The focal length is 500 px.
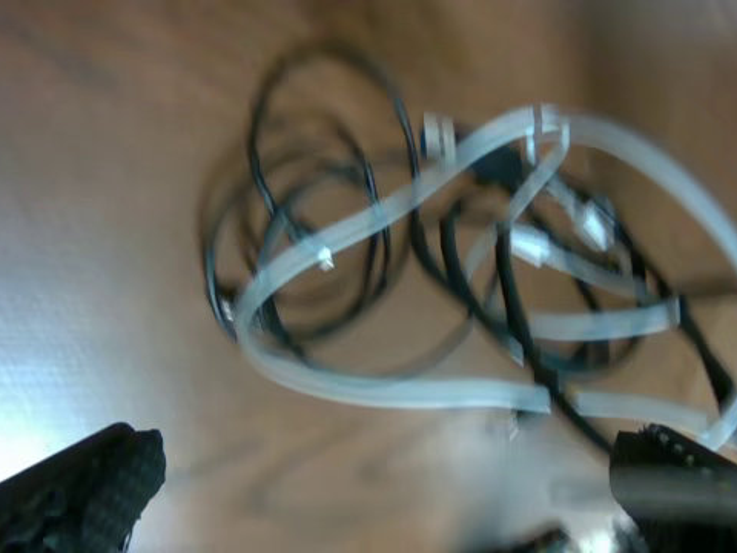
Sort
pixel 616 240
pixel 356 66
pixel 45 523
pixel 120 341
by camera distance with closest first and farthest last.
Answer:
pixel 45 523, pixel 120 341, pixel 356 66, pixel 616 240

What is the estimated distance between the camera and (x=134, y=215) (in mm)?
232

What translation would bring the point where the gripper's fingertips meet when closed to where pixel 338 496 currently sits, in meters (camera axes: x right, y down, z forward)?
(-0.025, 0.128, 0.271)

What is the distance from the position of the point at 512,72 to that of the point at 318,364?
0.246 m

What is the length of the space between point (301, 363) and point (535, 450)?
34.4 cm

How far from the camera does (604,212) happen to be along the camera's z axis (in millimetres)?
485

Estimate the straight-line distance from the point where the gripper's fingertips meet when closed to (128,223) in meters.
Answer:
0.185

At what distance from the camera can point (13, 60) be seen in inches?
7.54

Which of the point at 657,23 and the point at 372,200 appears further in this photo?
the point at 657,23

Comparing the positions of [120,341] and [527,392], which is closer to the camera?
[120,341]

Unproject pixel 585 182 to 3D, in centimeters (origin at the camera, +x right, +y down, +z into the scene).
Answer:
(20.0, -8.7, 45.0)

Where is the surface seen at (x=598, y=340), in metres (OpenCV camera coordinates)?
(0.261, 0.072, 0.554)

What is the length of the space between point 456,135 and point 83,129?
222mm

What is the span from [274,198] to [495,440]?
0.336m

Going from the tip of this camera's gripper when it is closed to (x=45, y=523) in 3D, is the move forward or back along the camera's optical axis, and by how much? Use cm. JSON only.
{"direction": "back", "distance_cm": 2.3}

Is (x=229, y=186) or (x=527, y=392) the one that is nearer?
(x=229, y=186)

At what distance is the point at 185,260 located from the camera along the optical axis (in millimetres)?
251

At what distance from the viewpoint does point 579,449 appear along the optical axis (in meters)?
0.608

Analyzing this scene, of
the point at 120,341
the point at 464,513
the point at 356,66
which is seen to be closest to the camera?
the point at 120,341

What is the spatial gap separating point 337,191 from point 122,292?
4.95 inches

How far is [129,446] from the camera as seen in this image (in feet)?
0.312

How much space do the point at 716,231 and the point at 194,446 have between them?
2.434 feet

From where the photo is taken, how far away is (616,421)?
2.153 ft

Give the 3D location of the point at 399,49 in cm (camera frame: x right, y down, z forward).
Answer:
(1.9, -13.3, 29.2)

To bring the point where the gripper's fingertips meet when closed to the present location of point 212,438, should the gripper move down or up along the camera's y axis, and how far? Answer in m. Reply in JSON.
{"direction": "down", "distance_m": 0.059}

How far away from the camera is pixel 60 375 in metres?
0.232

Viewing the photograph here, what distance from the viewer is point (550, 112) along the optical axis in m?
0.393
